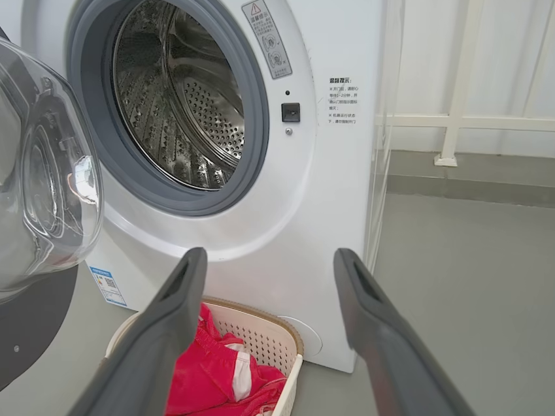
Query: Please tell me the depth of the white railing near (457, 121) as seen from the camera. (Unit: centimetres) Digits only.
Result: 116.1
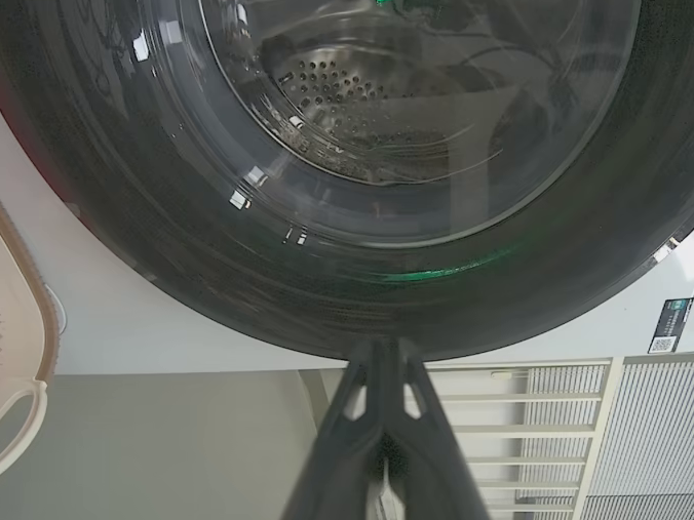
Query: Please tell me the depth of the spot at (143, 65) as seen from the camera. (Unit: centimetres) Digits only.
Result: 35.3
